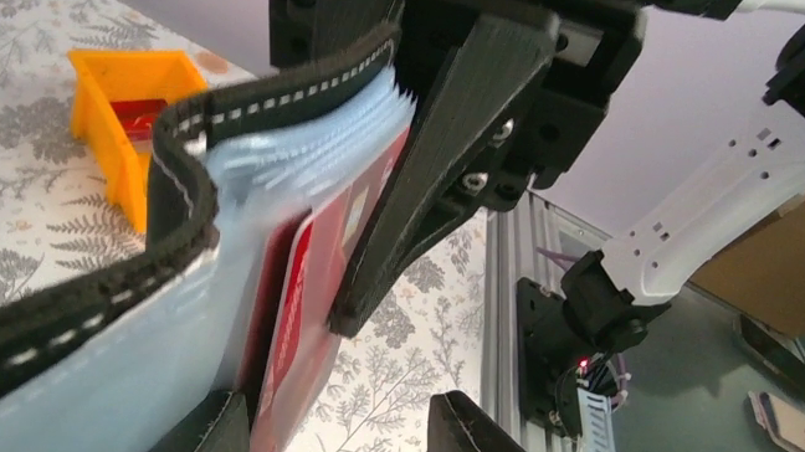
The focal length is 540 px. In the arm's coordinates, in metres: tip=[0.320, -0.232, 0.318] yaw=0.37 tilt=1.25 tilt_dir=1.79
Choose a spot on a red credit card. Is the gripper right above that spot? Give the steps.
Red credit card: at (297, 291)
Spot straight below the gripper: below the picture
Error right in the picture ≈ -0.017 m
Error up in the picture ≈ 0.010 m
Picture right, in the arm's axes = (cos(yaw), sin(yaw)) = (cos(0.37), sin(0.37)) = (0.932, 0.362)
Picture up, in the arm's axes = (-sin(yaw), cos(yaw)) = (-0.362, 0.932)
Move = error right × picture right + error up × picture up = -0.017 × (0.932, 0.362) + 0.010 × (-0.362, 0.932) = (-0.019, 0.003) m
Goal = tip + move = (0.320, -0.232) + (-0.019, 0.003) = (0.301, -0.229) m
Length of the move = √((-0.019)² + 0.003²) = 0.019 m
Lined up (within 0.02 m)? 0.019 < 0.02, so yes
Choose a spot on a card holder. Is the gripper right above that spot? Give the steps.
Card holder: at (173, 203)
Spot straight below the gripper: below the picture
Error right in the picture ≈ -0.038 m
Error up in the picture ≈ 0.003 m
Picture right, in the arm's axes = (cos(yaw), sin(yaw)) = (cos(0.37), sin(0.37)) = (0.932, 0.362)
Picture up, in the arm's axes = (-sin(yaw), cos(yaw)) = (-0.362, 0.932)
Move = error right × picture right + error up × picture up = -0.038 × (0.932, 0.362) + 0.003 × (-0.362, 0.932) = (-0.037, -0.011) m
Goal = tip + move = (0.320, -0.232) + (-0.037, -0.011) = (0.283, -0.243) m
Length of the move = √((-0.037)² + (-0.011)²) = 0.039 m
Lined up (within 0.02 m)? 0.039 ≥ 0.02, so no
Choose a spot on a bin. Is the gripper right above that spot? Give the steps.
Bin: at (111, 140)
Spot straight below the gripper: below the picture
Error right in the picture ≈ -0.107 m
Error up in the picture ≈ 0.341 m
Picture right, in the arm's axes = (cos(yaw), sin(yaw)) = (cos(0.37), sin(0.37)) = (0.932, 0.362)
Picture up, in the arm's axes = (-sin(yaw), cos(yaw)) = (-0.362, 0.932)
Move = error right × picture right + error up × picture up = -0.107 × (0.932, 0.362) + 0.341 × (-0.362, 0.932) = (-0.223, 0.279) m
Goal = tip + move = (0.320, -0.232) + (-0.223, 0.279) = (0.097, 0.047) m
Length of the move = √((-0.223)² + 0.279²) = 0.357 m
Lined up (within 0.02 m)? 0.357 ≥ 0.02, so no
